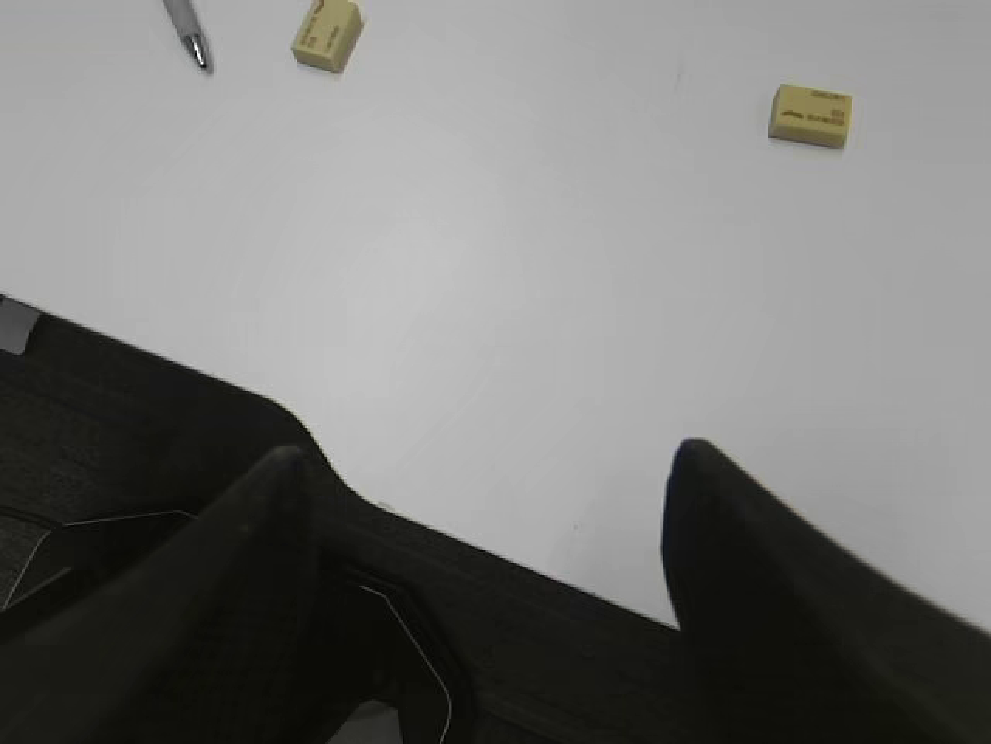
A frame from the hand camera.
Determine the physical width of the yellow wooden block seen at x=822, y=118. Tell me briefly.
The yellow wooden block seen at x=822, y=118 is roughly 2.3 cm across.
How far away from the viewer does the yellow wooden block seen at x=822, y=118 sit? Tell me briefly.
The yellow wooden block seen at x=822, y=118 lies at roughly 33.7 cm from the camera.
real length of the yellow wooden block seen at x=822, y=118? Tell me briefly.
Taking its longest dimension, the yellow wooden block seen at x=822, y=118 measures about 3.3 cm.
